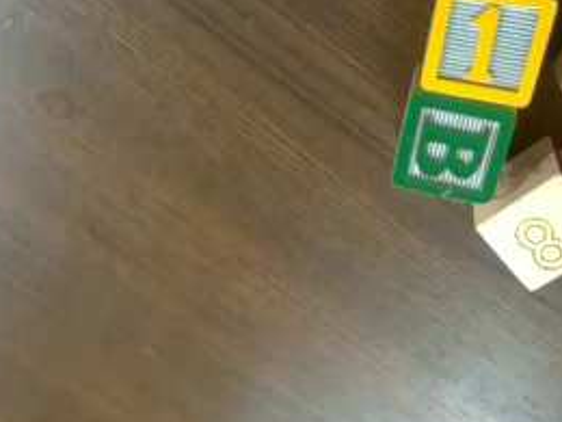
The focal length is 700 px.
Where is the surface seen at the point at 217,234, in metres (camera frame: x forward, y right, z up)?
(0.266, -0.023, -0.009)

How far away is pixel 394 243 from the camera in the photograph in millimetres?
251

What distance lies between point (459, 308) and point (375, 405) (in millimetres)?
61

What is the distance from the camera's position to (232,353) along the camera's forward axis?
0.29m

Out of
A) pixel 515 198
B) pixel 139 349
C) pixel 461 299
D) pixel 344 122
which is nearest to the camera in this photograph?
pixel 515 198

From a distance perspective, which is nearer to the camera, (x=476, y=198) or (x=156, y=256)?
(x=476, y=198)

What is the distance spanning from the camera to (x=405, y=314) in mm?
264

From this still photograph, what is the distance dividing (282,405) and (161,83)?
145mm

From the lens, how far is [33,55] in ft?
0.81

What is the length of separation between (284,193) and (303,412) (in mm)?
104

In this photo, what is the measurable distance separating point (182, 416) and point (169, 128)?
0.453ft

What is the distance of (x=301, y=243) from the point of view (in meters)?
0.26

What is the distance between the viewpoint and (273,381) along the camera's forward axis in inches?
11.61

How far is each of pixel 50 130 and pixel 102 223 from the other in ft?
0.13

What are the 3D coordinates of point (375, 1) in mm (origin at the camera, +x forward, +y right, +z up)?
(213, 29, 64)

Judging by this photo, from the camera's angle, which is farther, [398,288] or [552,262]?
[398,288]

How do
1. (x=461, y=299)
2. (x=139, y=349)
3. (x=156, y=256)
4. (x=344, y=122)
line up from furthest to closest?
(x=139, y=349)
(x=156, y=256)
(x=461, y=299)
(x=344, y=122)

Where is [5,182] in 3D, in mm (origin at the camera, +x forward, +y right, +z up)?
(277, -105, 11)

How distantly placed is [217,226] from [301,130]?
0.05 metres

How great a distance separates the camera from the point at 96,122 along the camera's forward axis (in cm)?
25.5

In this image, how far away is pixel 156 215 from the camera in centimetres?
26.8

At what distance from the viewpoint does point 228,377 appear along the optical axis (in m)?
0.30

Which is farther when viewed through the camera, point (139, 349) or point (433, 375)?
point (139, 349)
